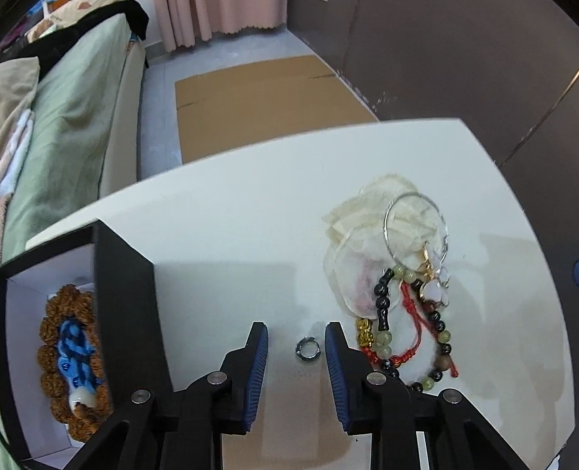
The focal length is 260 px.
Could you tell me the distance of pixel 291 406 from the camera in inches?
4.21

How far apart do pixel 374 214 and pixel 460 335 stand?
92mm

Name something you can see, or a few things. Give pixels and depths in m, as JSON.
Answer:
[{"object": "table", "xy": [230, 223], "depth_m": 0.147}]

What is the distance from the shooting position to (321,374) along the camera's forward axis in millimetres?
115

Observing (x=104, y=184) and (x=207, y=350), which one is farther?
(x=104, y=184)

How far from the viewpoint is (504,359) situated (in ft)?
0.371

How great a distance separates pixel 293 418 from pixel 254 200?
0.410ft

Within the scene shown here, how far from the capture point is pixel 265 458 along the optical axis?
3.67 inches

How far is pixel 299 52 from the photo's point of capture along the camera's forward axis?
40.63 inches

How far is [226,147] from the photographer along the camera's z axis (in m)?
0.740

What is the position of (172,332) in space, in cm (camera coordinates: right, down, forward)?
(-6.3, 5.0, 12.0)

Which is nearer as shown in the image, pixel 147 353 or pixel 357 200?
pixel 147 353

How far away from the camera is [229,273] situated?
0.135 metres

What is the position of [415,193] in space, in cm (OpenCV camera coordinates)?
(8.0, -2.8, 14.9)

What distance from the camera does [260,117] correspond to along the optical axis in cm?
80.1

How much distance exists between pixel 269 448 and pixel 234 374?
0.208 feet

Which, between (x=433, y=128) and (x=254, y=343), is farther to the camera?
(x=433, y=128)

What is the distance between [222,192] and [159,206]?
43 millimetres
